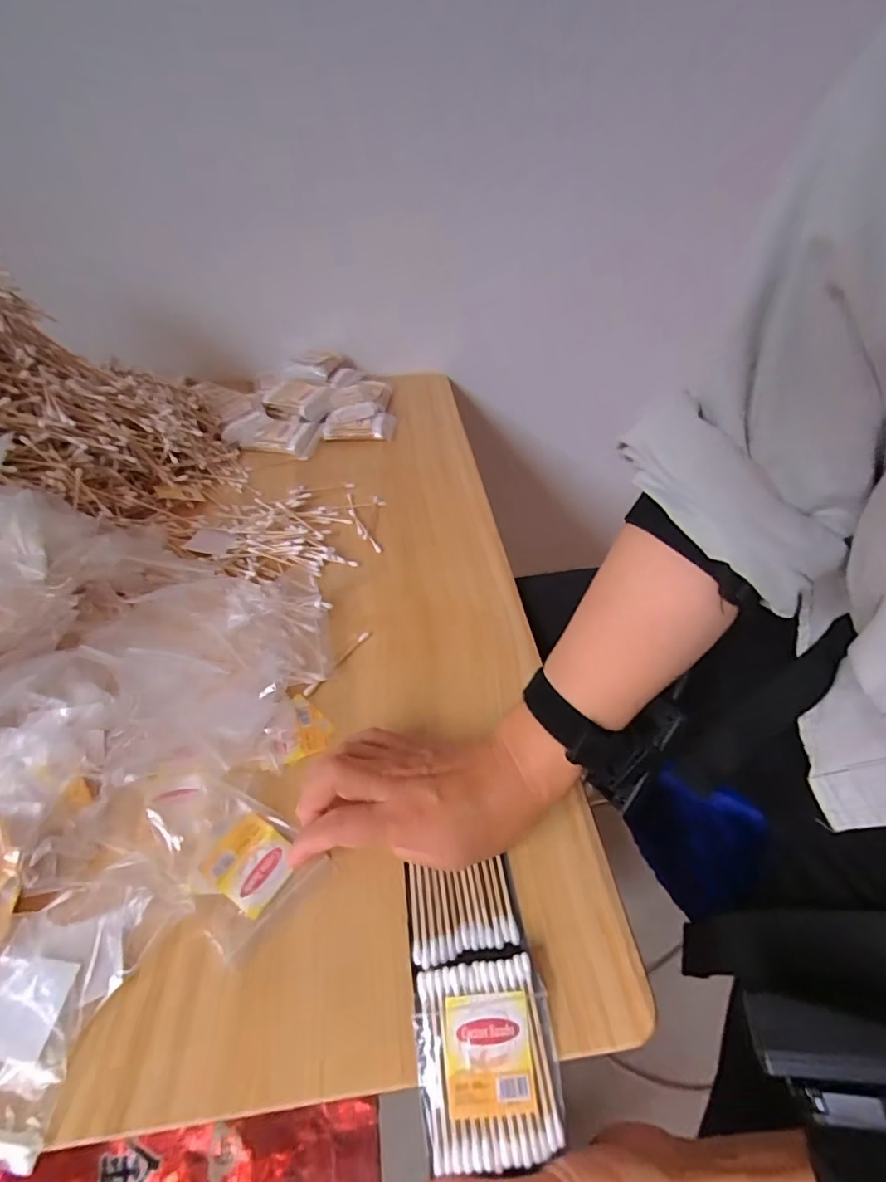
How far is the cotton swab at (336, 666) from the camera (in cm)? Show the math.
Edges: (303, 697), (369, 631)
Real size ≈ 7.2 cm
Size in pixels = √((369 - 303)² + (697 - 631)²) = 93 px
Focal length ≈ 520 px
Depth = focal length × real size / size in pixels = 520 × 7.2 / 93 = 40.3 cm
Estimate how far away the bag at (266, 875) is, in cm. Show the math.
Edges: (293, 828), (201, 927)
Real size ≈ 7.7 cm
Size in pixels = √((293 - 201)² + (927 - 828)²) = 135 px
Depth = focal length × real size / size in pixels = 520 × 7.7 / 135 = 29.7 cm
